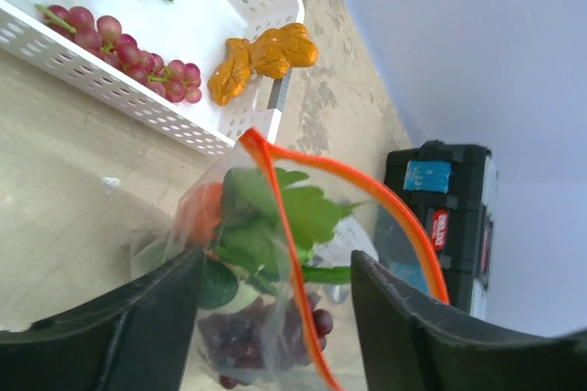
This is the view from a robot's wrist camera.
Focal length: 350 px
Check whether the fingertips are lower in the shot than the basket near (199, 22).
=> yes
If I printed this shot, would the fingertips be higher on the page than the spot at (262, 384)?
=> yes
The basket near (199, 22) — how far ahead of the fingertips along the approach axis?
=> 0.328m
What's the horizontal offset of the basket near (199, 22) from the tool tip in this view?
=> 0.099m left
